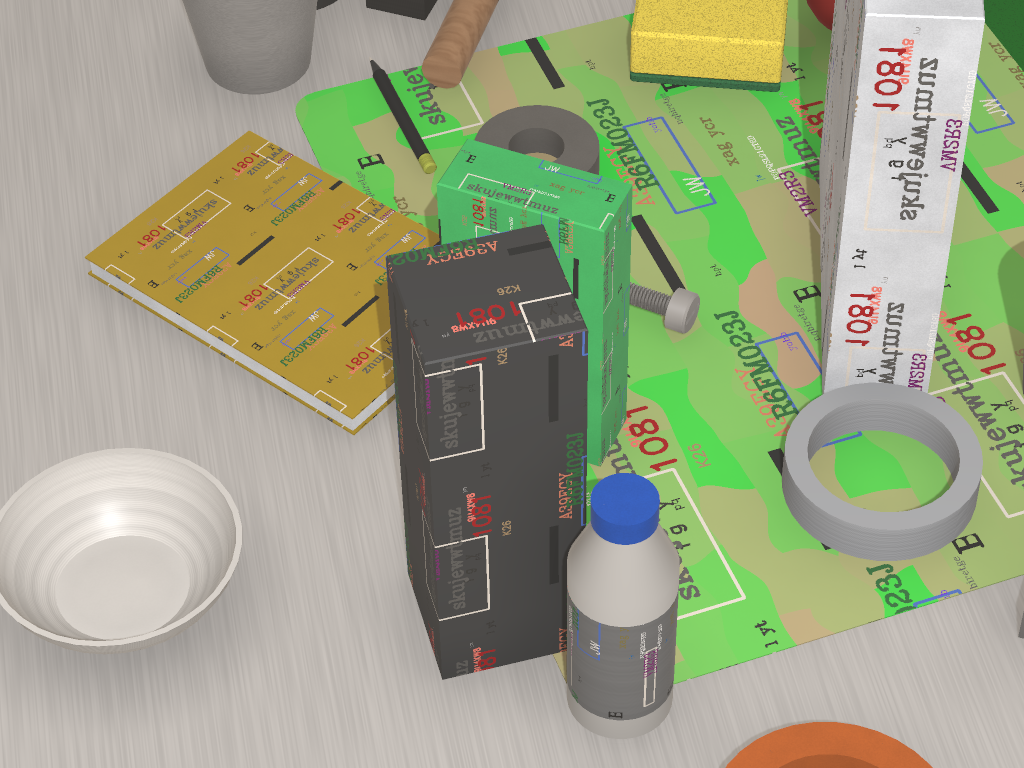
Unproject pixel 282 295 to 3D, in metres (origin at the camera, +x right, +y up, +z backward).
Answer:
(-0.124, 0.048, -1.372)

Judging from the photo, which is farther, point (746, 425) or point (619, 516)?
point (746, 425)

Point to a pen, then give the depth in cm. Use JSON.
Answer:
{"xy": [403, 118], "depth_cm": 147.8}

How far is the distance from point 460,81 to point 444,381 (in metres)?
0.473

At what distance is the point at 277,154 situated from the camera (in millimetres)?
1450

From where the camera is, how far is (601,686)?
3.804 ft

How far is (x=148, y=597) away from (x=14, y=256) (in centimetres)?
26.5

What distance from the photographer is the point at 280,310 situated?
1.364 meters

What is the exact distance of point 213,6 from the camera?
1.449m

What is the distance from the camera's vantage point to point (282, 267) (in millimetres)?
1387

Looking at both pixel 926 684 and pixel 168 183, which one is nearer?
pixel 926 684

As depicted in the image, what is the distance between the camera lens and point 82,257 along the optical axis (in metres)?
1.415

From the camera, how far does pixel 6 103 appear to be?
1506 millimetres

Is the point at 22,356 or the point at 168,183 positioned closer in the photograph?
the point at 22,356

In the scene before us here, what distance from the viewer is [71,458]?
1262 mm

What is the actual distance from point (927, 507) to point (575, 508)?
204mm

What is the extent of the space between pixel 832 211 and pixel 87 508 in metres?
0.410

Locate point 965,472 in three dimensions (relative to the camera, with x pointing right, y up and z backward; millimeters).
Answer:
(226, -44, -1264)
